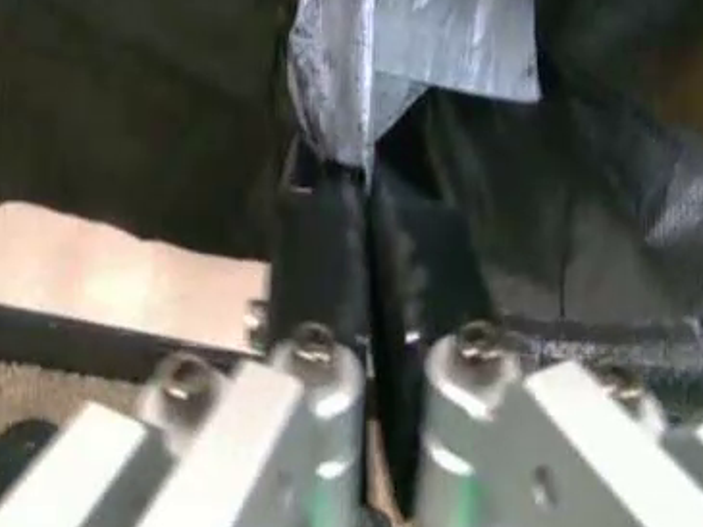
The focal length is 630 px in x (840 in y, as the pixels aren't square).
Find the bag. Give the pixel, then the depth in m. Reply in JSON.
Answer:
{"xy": [170, 14], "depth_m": 0.239}

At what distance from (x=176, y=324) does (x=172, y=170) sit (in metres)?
0.23

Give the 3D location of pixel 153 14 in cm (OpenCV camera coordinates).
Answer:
(-7.8, -7.4, 23.7)

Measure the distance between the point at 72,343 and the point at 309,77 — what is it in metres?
0.43

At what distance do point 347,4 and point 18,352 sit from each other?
0.45m

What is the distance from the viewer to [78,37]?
0.773ft

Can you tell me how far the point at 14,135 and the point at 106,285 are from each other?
0.20m

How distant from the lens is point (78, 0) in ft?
0.74

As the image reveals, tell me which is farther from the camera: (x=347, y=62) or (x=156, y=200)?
(x=156, y=200)

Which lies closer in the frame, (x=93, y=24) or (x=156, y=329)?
(x=93, y=24)

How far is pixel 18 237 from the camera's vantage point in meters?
0.40

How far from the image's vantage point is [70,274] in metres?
0.43

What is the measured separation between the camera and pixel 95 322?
48.2 centimetres

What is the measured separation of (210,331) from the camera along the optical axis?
52.7 cm

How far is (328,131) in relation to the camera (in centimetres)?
12.6

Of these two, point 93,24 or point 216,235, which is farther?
point 216,235

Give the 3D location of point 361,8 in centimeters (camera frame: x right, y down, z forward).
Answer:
(0.2, -3.7, 12.0)

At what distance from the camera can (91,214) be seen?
0.30m
